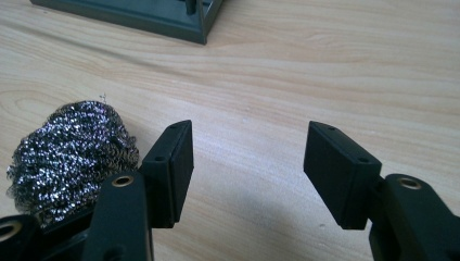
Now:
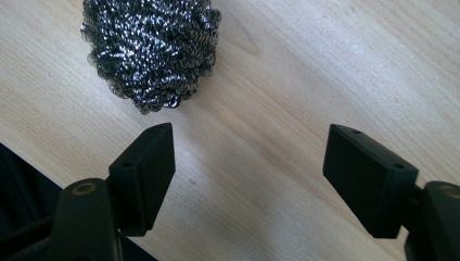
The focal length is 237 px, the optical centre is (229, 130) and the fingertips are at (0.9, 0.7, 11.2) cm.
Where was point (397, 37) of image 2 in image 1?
[287, 126]
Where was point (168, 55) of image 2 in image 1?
[86, 167]
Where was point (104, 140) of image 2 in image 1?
out of view
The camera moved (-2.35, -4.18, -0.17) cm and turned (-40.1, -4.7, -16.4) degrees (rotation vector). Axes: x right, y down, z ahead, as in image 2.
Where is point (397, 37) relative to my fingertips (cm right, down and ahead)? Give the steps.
Same point in image 1: (287, 126)
Lens distortion: small
With the camera's turn undone = (287, 126) rotated by (40.1, 4.7, 16.4) degrees = (357, -47)
Parallax in y = -47 − 37 = -84 px
Pixels from centre = -47 − 130 = -177 px
Depth = (focal length × move down − pixels from centre × move ahead) / parallax = (237 × (-4.18) − (-177) × (-0.17)) / (-84) = (-990.66 − 30.09) / (-84) = -1020.75 / (-84) = 12.2 cm
Right of the camera = (x − centre x) × depth / focal length = (397 − 229) × 12.2 / 237 = 8.6 cm
Down from the camera = (y − centre y) × depth / focal length = (37 − 130) × 12.2 / 237 = -4.8 cm
From the fingertips = (right, down, depth) − fingertips = (8.6, -4.8, 12.2) − (0.9, 0.7, 11.2) = (7.7, -5.5, 1.0) cm
If I closed now, would that point be between the fingertips? no
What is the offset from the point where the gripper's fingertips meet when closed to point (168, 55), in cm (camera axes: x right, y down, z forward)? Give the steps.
Same point in image 1: (86, 167)
Lens distortion: small
With the camera's turn undone = (86, 167) rotated by (40.1, 4.7, 16.4) degrees = (105, -60)
Parallax in y = -60 − 55 = -115 px
Pixels from centre = -60 − 130 = -190 px
Depth = (focal length × move down − pixels from centre × move ahead) / parallax = (237 × (-4.18) − (-190) × (-0.17)) / (-115) = (-990.66 − 32.3) / (-115) = -1022.96 / (-115) = 8.9 cm
Right of the camera = (x − centre x) × depth / focal length = (168 − 229) × 8.9 / 237 = -2.3 cm
Down from the camera = (y − centre y) × depth / focal length = (55 − 130) × 8.9 / 237 = -2.8 cm
From the fingertips = (right, down, depth) − fingertips = (-2.3, -2.8, 8.9) − (0.9, 0.7, 11.2) = (-3.2, -3.5, -2.3) cm
If I closed now, would that point be between the fingertips? no
